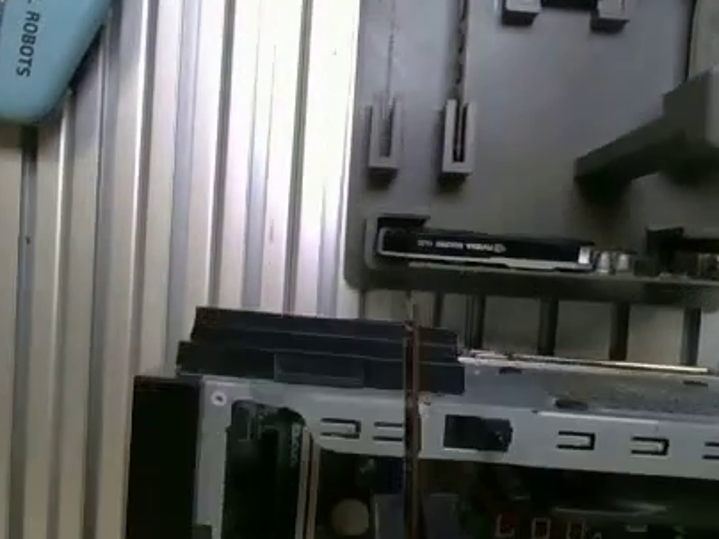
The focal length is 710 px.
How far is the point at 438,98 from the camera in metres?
0.367

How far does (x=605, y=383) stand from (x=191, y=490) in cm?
17.3

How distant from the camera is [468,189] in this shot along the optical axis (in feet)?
1.203

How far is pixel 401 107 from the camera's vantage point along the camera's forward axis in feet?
1.165

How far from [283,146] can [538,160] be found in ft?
0.434

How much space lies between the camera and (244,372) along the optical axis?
212mm

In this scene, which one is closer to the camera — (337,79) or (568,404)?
(568,404)

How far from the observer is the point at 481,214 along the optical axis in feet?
1.203

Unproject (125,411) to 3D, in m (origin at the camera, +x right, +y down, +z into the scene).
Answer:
(-0.124, 0.076, 0.368)

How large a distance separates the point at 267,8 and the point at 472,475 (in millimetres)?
265

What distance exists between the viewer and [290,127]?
37.3 cm

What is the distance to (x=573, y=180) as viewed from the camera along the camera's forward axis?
0.369 metres

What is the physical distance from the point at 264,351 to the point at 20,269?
0.216m

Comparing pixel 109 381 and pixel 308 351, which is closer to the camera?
pixel 308 351

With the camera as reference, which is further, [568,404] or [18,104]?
[18,104]

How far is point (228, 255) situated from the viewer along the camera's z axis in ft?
1.217

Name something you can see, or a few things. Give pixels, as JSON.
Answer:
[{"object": "ram", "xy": [412, 427]}]

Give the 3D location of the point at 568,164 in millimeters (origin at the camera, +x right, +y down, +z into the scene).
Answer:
(108, -54, 369)
